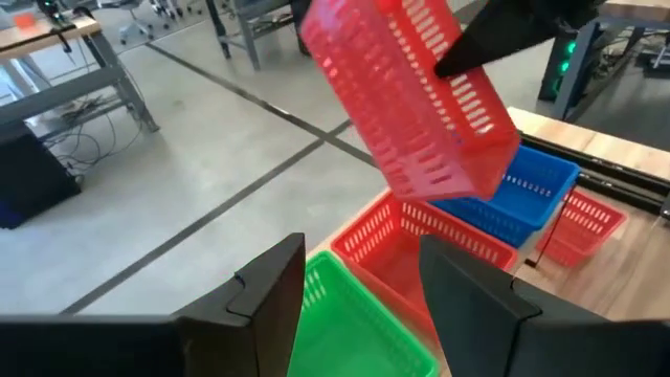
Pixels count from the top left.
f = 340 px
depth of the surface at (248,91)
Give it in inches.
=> It's about 124in away.
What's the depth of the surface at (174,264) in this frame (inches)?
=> 69in from the camera.
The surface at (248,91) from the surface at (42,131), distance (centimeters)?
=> 157cm or so.
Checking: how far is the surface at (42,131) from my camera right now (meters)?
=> Around 2.38m.
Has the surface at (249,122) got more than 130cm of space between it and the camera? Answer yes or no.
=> Yes
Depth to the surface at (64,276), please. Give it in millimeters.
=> That's 1816mm.
